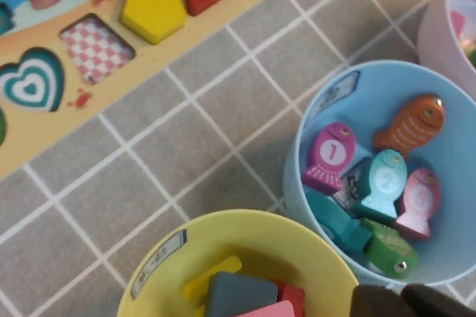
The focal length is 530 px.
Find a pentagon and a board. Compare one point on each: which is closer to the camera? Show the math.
Pentagon: pixel (152, 15), depth ≈ 31.1 cm
Board: pixel (3, 171), depth ≈ 28.1 cm
Depths: 28.1 < 31.1
Answer: board
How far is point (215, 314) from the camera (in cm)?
25.3
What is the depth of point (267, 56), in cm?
33.3
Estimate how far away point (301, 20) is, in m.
0.345
